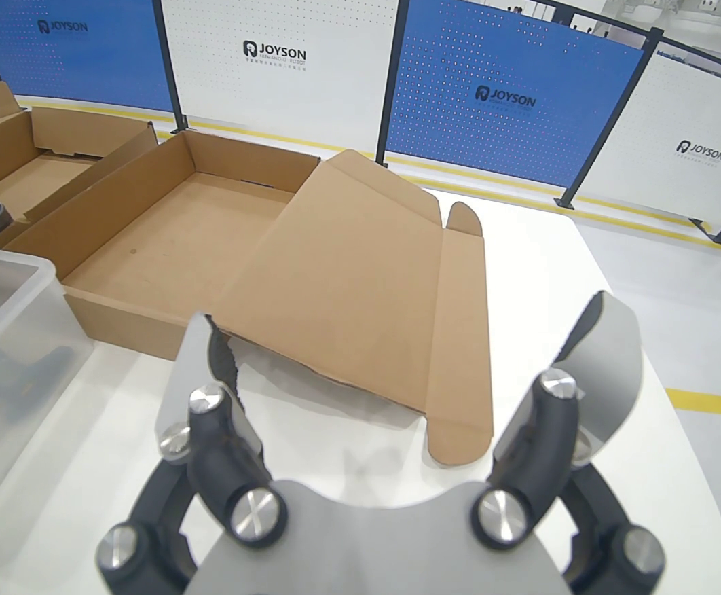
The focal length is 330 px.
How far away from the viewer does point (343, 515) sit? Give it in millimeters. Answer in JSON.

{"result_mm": 59}

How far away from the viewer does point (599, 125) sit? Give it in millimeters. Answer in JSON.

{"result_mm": 1937}

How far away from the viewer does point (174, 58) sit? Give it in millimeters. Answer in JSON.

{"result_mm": 2123}

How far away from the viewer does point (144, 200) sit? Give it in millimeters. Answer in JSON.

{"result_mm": 443}

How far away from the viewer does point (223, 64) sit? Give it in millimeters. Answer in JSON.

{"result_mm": 2113}

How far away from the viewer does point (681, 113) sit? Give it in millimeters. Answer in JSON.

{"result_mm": 1758}

